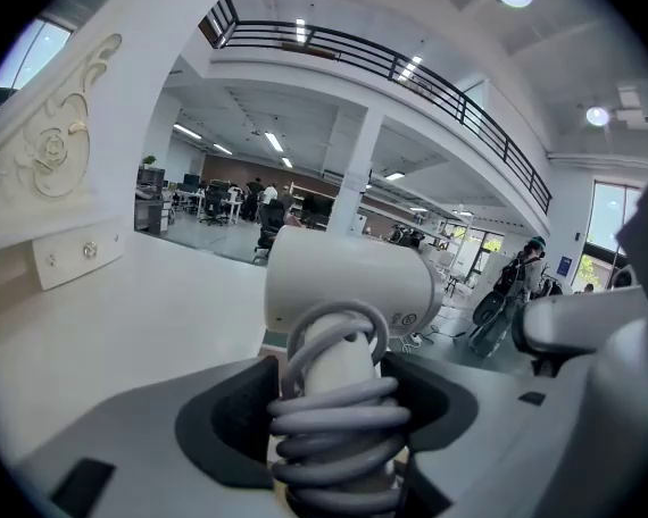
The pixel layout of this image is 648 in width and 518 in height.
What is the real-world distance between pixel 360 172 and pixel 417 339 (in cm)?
199.6

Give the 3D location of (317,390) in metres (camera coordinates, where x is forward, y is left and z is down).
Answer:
(0.071, 0.003, 0.064)

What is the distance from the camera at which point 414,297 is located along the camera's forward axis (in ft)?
0.347

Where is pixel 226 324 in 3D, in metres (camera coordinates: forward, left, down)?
(0.187, 0.120, 0.079)

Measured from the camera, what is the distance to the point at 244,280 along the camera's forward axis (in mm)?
298

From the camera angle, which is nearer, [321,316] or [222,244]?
[321,316]

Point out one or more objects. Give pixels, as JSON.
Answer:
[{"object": "grey cord", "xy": [338, 422]}]

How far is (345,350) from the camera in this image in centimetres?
8.4

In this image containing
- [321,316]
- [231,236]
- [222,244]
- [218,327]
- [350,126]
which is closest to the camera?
[321,316]

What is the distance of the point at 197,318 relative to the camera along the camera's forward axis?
6.88 inches

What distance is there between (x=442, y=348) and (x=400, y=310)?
2226mm

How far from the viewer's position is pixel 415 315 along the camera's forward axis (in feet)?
0.354

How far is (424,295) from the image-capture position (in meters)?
0.107

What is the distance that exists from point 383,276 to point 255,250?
11.476 feet

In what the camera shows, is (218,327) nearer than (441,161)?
Yes

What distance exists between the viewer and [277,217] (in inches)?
129.50

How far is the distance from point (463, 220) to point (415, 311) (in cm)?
314.0

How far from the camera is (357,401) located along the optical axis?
0.207ft
